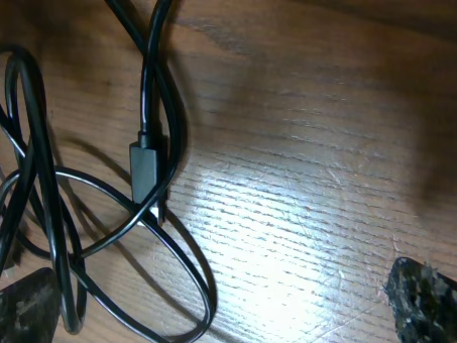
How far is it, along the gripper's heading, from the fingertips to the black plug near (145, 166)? 5 cm
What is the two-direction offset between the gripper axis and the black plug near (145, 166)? Left by 3 cm, up by 2 cm
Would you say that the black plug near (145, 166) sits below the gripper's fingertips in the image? No
